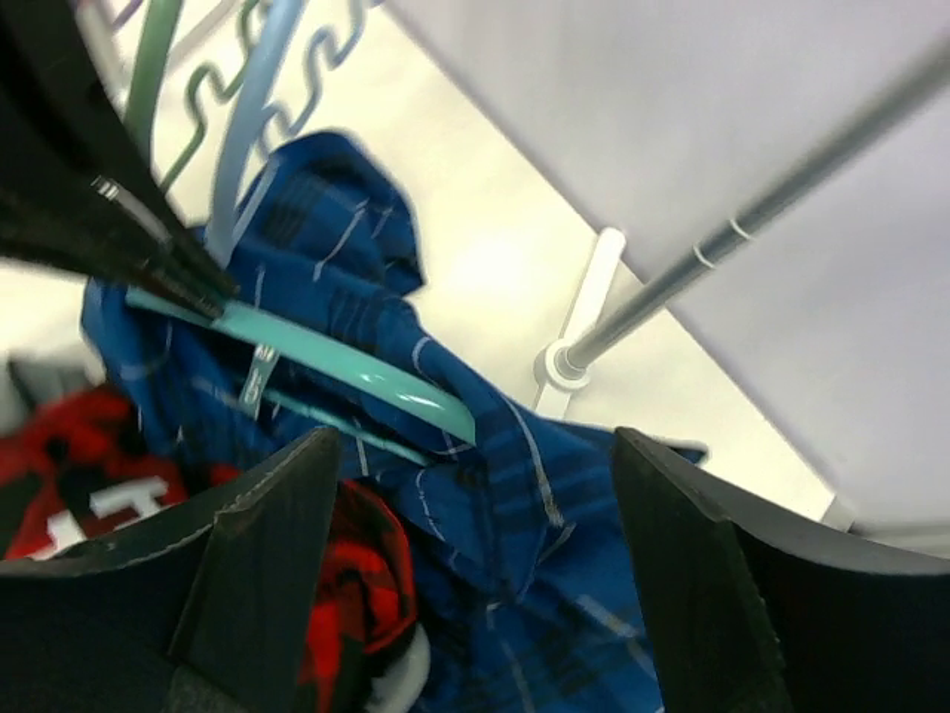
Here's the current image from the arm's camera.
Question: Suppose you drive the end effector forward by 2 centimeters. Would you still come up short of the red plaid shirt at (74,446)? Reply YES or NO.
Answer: YES

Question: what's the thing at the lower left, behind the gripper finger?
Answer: red and black plaid cloth

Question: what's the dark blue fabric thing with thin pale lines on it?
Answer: it's a blue plaid piece of clothing, probably a shirt.

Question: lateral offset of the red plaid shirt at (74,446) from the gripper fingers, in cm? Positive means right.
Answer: -18.0

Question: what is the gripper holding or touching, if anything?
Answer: looks like a teal plastic hanger

